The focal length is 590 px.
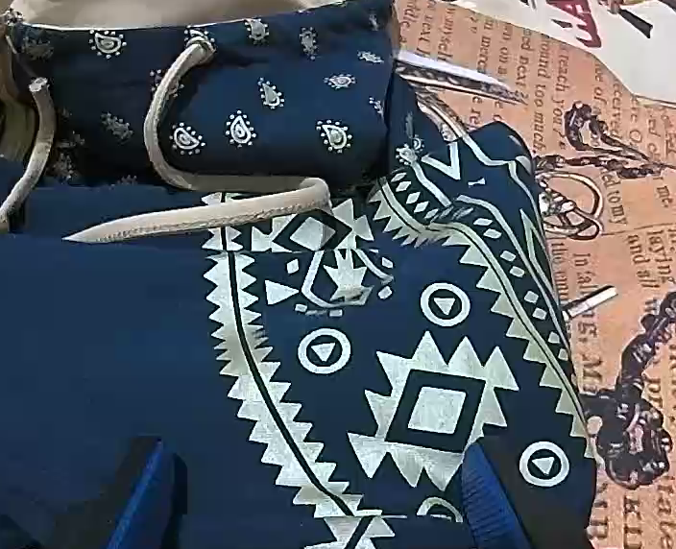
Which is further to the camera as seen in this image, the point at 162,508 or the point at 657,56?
the point at 657,56

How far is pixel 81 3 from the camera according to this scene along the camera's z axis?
17.3 centimetres

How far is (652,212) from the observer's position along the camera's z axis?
209 mm

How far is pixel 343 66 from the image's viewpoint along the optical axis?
0.204 m

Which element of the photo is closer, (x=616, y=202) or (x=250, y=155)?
(x=250, y=155)

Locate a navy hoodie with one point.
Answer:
(158, 323)

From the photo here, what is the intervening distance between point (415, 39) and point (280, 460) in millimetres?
236

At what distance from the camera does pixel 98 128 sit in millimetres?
182

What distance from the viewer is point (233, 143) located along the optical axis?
0.179 meters

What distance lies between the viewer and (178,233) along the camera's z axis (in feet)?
0.531

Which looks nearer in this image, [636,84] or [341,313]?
[341,313]

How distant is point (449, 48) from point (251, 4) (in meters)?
0.123

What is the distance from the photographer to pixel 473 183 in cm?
17.5

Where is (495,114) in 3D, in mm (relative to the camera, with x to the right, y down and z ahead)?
(76, -77, 271)

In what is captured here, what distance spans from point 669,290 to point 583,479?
98 millimetres

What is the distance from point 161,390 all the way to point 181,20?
0.133m

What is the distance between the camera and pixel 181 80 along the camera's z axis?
17.5 cm

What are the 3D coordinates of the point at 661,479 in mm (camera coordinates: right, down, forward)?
(85, 52, 132)
